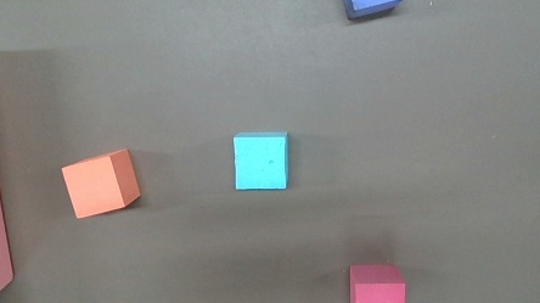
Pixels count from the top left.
How wide must the gripper open to fit around the orange block near (102, 185)?
7.6 cm
Estimate how far from the lens the red block near (378, 287) is.
55.2 cm
